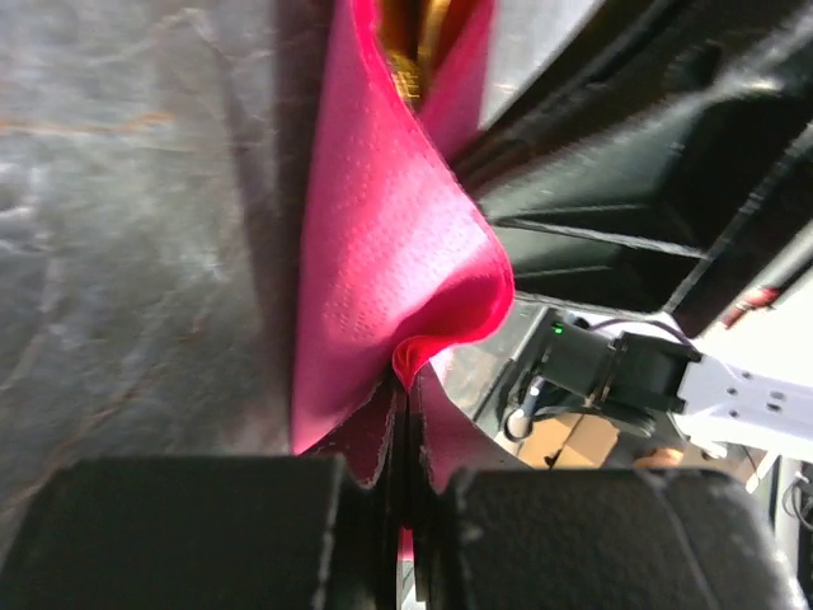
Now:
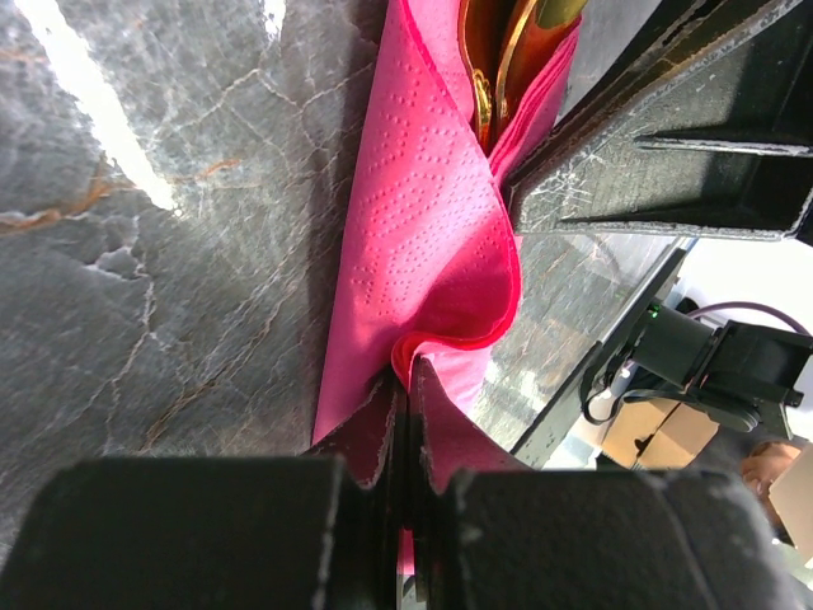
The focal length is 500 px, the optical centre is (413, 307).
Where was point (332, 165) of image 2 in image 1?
[269, 140]
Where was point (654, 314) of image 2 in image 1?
[558, 330]
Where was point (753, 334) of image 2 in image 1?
[645, 342]
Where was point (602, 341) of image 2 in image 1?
[514, 358]
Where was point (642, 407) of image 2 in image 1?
[549, 424]
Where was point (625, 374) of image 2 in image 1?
[534, 391]
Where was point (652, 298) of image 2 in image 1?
[554, 315]
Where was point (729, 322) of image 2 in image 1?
[624, 333]
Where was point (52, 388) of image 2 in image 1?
out of view
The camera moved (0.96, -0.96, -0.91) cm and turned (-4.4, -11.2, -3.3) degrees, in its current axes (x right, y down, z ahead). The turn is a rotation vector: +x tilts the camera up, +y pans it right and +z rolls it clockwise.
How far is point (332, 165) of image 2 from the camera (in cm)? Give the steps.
In image 1: (269, 140)
Lens distortion: small
With the camera's turn undone = (269, 140) rotated by (4.4, 11.2, 3.3) degrees = (379, 97)
Parallax in y = 97 - 165 = -68 px
Pixels from centre = 97 - 307 = -210 px
Depth = (focal length × move down - pixels from centre × move ahead) / parallax = (500 × (-0.96) - (-210) × (-0.91)) / (-68) = (-480 - 191.1) / (-68) = -671.1 / (-68) = 9.9 cm
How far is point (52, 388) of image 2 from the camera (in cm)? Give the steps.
In image 1: out of view, so can't triangulate
Depth by eye ≈ 7.4 cm
